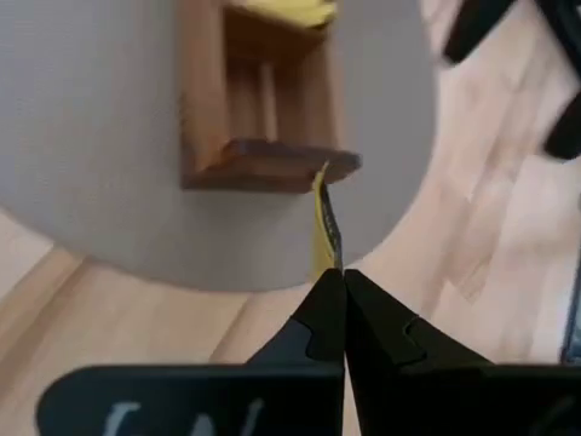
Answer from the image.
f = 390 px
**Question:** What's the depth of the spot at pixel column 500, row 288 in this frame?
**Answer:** 35.6 cm

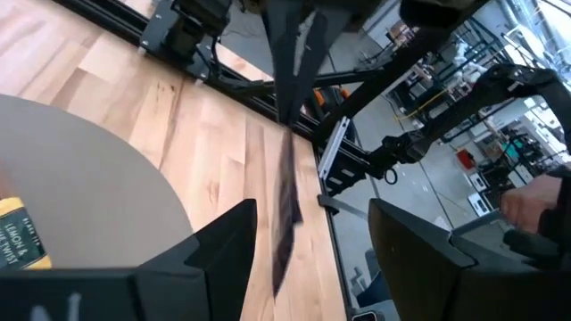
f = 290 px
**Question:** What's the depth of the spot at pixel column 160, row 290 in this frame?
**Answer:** 4.2 cm

